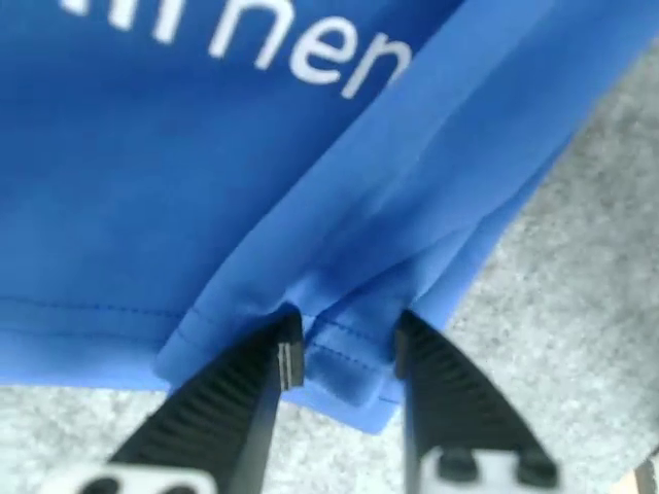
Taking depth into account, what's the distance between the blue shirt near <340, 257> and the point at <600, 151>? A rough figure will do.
~76 mm
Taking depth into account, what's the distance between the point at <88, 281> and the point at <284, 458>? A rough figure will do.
~86 mm
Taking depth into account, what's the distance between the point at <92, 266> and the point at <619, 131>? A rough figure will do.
~134 mm
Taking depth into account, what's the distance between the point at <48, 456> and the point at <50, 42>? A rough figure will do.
~106 mm
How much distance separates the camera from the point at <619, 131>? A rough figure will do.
~123 mm
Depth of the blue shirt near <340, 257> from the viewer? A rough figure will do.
~115 mm
